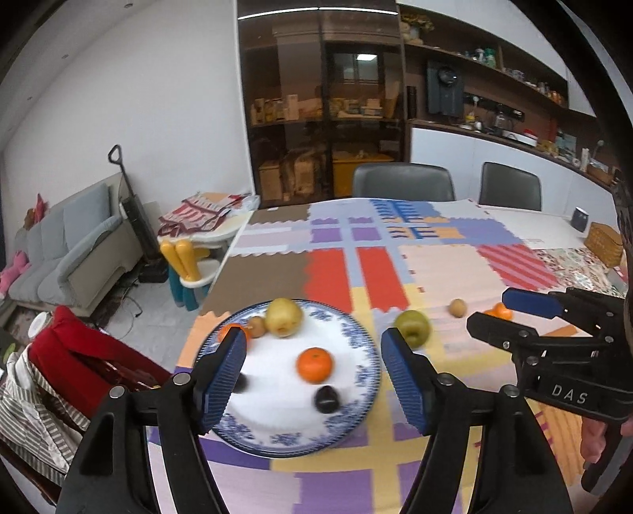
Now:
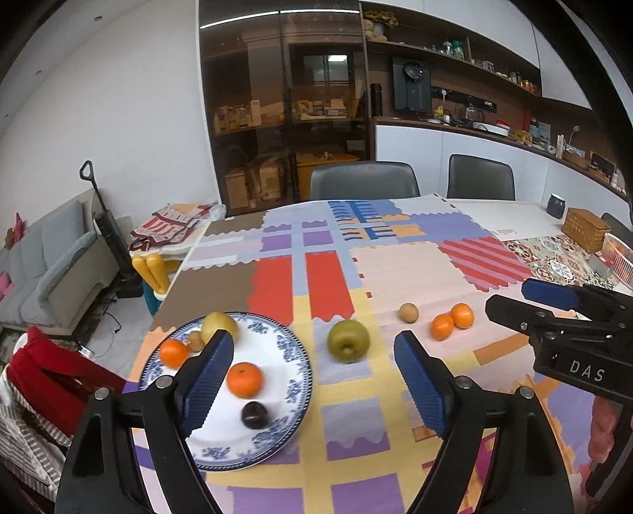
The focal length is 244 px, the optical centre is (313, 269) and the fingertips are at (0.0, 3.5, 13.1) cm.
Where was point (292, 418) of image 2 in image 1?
[364, 402]
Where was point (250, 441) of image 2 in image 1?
[322, 426]
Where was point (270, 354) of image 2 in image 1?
[335, 340]
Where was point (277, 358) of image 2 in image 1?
[343, 344]
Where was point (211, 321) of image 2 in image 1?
[278, 307]
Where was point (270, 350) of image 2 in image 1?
[335, 337]
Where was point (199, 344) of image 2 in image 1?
[262, 331]
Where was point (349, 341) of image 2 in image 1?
[416, 329]
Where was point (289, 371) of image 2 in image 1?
[356, 357]
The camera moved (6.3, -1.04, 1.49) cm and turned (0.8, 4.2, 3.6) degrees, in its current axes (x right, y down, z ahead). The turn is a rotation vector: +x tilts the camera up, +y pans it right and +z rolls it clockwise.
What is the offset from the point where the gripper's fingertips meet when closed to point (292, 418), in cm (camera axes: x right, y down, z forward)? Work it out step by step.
Same point in image 1: (364, 402)
Lens distortion: too large to triangulate
Estimated depth ≈ 20.0 cm
Right of the camera ≈ -2.0 cm
Down from the camera ≈ 14.3 cm
Offset = (right, down, depth) − fingertips = (-2.0, 14.3, 20.0) − (0.0, 3.5, 13.1) = (-2.0, 10.8, 6.9) cm
If I closed now, would that point be between the fingertips? no
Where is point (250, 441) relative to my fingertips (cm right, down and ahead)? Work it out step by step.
Same point in image 1: (322, 426)
Lens distortion: too large to triangulate
Estimated depth ≈ 18.2 cm
Right of the camera ≈ -6.0 cm
Down from the camera ≈ 16.3 cm
Offset = (right, down, depth) − fingertips = (-6.0, 16.3, 18.2) − (0.0, 3.5, 13.1) = (-6.0, 12.8, 5.1) cm
If I closed now, would that point be between the fingertips? no
